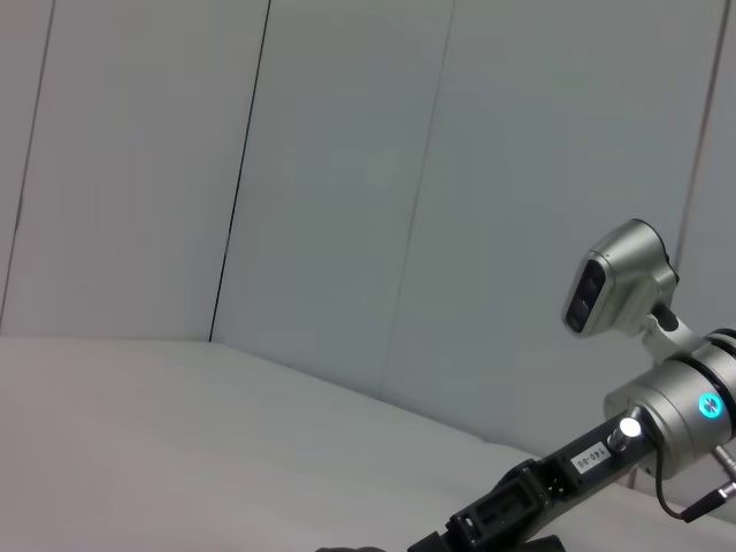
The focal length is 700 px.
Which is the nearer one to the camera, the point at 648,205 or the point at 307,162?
the point at 648,205

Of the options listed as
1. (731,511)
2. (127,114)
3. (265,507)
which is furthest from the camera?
(127,114)

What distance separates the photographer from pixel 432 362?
3.414 ft

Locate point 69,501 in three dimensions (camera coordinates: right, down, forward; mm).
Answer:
(-206, 157, 501)

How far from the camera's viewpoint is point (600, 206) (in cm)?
90.7

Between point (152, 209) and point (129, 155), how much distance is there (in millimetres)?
97

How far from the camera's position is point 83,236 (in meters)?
1.075

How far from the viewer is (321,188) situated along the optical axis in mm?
1191

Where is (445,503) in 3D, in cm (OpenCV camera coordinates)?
(7.9, 20.7, 65.5)

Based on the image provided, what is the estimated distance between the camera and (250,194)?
4.203 feet

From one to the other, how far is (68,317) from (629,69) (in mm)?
871

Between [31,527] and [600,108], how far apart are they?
798 mm

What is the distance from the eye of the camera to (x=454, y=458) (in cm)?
82.6

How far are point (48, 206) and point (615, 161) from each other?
0.789m

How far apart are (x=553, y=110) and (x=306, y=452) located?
1.859ft

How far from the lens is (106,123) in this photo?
42.14 inches

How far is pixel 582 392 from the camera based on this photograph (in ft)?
2.961

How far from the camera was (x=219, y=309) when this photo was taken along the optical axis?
1307 mm

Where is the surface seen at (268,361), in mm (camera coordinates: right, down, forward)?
(-159, 140, 1212)

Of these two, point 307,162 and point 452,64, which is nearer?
point 452,64

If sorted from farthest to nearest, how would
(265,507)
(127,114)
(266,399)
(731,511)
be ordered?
(127,114)
(266,399)
(731,511)
(265,507)

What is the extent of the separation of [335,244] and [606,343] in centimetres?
47.0
